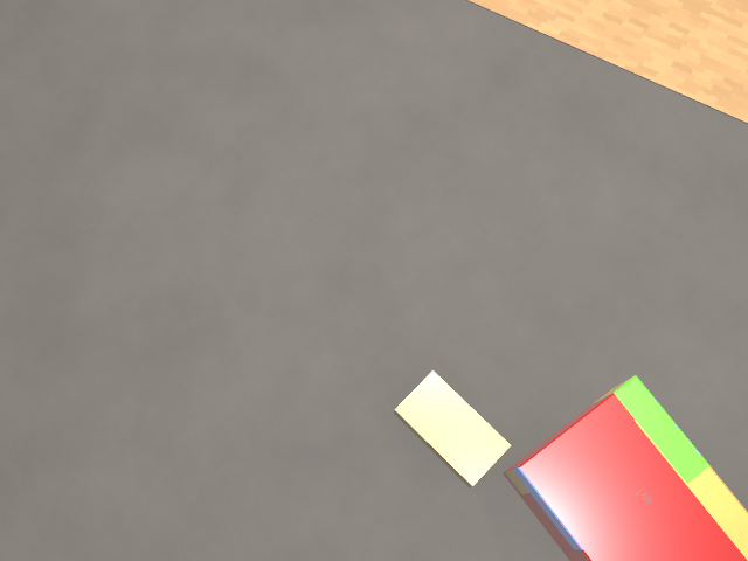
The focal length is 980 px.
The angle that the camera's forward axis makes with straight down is 14°.
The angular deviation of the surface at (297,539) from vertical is 90°.
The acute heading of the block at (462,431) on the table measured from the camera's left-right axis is 45°.
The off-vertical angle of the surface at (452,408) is 90°.
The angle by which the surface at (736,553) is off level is 0°.
